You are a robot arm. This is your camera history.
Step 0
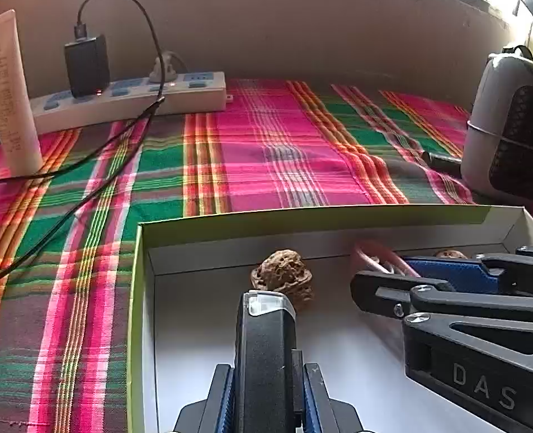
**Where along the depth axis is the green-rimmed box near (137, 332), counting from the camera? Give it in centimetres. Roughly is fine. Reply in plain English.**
That's 11 centimetres.

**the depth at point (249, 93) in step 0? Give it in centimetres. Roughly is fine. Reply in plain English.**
Estimated at 40 centimetres.

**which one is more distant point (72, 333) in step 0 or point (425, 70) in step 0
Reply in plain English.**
The farther one is point (425, 70) in step 0.

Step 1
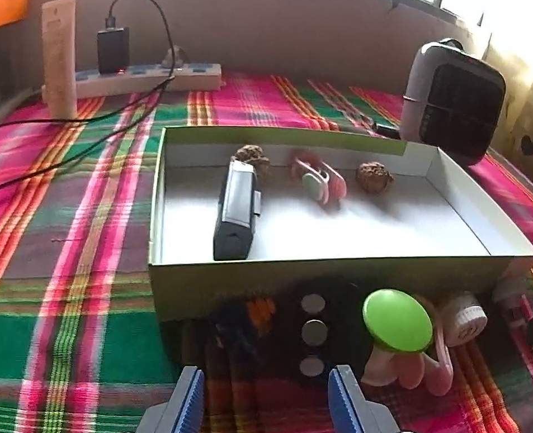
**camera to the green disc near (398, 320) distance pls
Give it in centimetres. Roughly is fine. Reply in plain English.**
It's 13 centimetres away.

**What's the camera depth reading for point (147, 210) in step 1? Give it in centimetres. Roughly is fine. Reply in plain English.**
Point (147, 210) in step 1 sits about 21 centimetres away.

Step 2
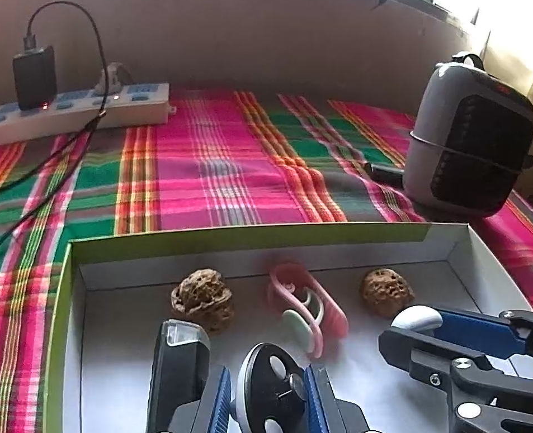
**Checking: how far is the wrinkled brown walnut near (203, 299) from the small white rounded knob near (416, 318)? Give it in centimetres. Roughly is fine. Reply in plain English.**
approx 9 centimetres

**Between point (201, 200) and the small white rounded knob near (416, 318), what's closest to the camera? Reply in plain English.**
The small white rounded knob near (416, 318) is nearer the lens.

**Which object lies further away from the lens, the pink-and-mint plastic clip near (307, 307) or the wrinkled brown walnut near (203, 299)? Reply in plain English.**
The farther one is the pink-and-mint plastic clip.

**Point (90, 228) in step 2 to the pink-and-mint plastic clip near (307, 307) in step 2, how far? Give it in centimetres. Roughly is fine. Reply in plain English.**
That's roughly 14 centimetres.

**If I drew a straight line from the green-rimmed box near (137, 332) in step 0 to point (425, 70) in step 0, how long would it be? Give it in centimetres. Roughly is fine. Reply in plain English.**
Best guess: 60 centimetres.

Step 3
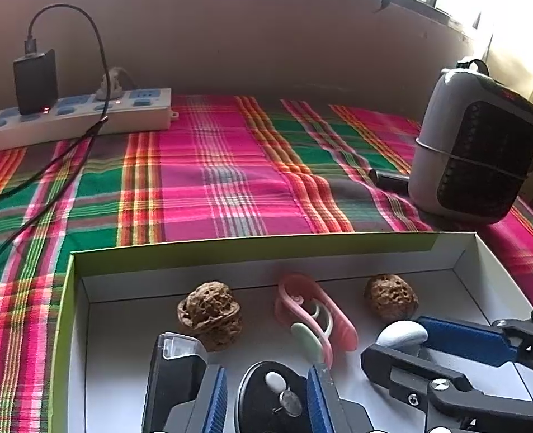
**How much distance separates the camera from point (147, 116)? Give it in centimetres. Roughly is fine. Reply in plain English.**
Approximately 32 centimetres.

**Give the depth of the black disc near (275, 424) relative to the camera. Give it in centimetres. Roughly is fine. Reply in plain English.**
About 10 centimetres.

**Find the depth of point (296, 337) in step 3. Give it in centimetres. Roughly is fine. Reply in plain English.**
It's 15 centimetres away.

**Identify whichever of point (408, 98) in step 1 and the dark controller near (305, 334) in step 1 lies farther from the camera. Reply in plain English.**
Point (408, 98) in step 1 is more distant.

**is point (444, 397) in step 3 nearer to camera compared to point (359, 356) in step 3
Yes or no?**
yes

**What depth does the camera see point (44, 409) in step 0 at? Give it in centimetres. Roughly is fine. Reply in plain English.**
About 11 centimetres from the camera.

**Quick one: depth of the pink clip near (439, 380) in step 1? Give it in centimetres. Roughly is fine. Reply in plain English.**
13 centimetres, roughly.

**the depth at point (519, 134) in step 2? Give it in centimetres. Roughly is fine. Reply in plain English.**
Estimated at 23 centimetres.

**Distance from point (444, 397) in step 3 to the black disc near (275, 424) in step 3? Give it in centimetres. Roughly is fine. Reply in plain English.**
Approximately 6 centimetres.

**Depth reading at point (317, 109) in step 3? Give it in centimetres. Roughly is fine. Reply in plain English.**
About 47 centimetres.

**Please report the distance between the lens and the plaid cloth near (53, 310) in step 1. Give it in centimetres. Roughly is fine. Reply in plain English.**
14 centimetres or so.

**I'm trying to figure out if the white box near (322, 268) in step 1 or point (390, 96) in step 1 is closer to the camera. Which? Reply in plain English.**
The white box near (322, 268) in step 1 is closer.

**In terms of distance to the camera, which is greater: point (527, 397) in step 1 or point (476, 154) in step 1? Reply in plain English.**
Point (476, 154) in step 1 is deeper.

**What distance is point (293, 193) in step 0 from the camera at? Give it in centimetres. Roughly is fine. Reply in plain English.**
Around 23 centimetres.

